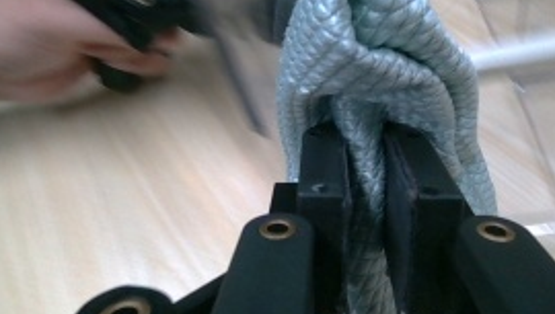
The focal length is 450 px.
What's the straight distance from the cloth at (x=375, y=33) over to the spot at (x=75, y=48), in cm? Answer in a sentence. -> The spot at (x=75, y=48) lies at a distance from the cloth at (x=375, y=33) of about 16.9 centimeters.
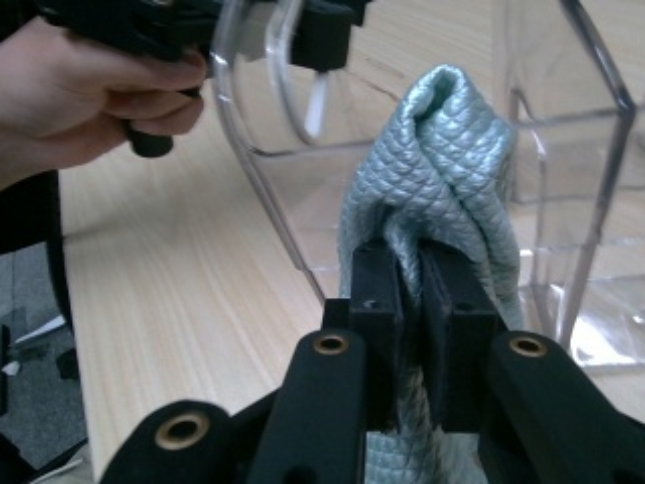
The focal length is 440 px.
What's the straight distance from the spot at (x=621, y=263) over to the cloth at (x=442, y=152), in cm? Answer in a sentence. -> The cloth at (x=442, y=152) lies at a distance from the spot at (x=621, y=263) of about 15.7 centimeters.
